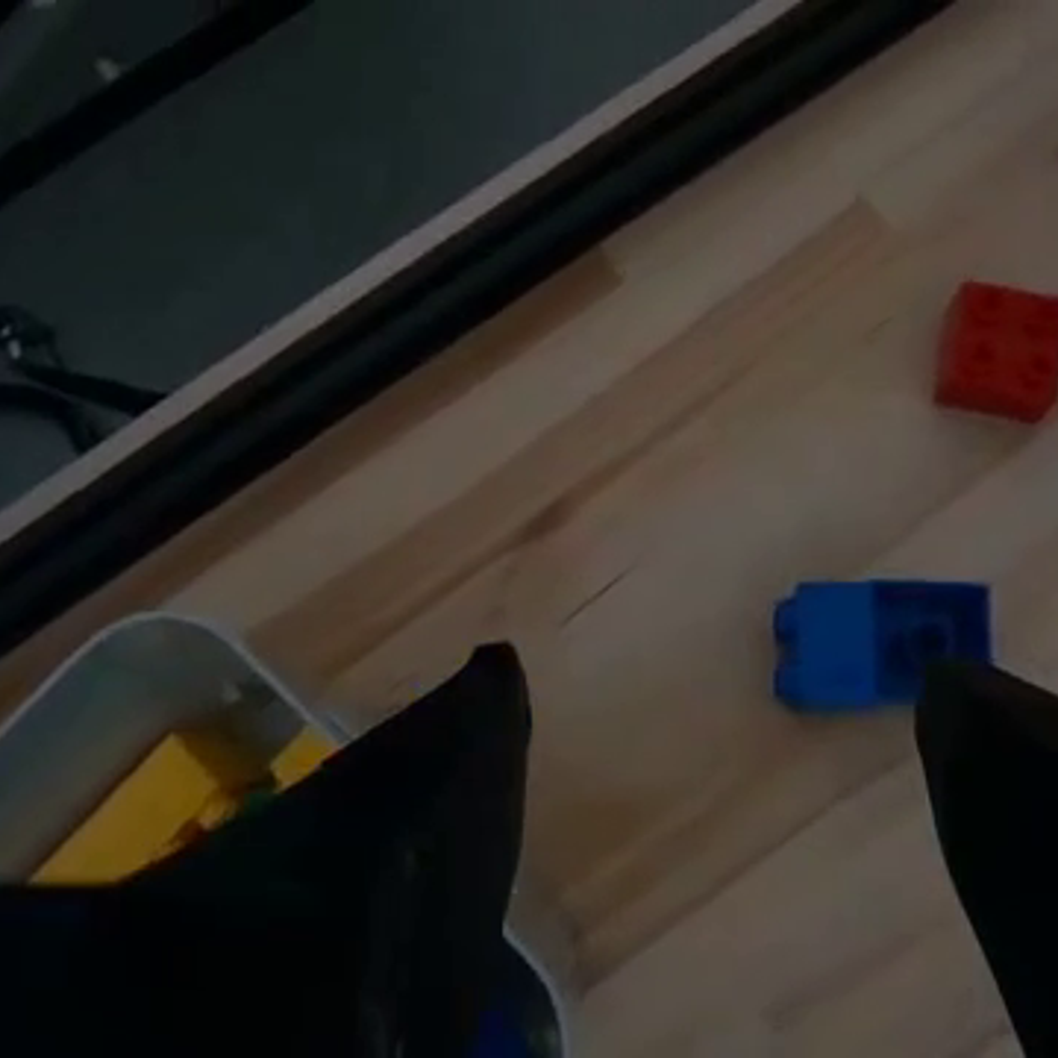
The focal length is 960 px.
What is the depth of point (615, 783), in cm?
26.7
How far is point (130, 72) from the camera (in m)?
1.352
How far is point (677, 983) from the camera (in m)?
0.254
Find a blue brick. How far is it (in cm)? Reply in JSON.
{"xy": [883, 639], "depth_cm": 24.3}
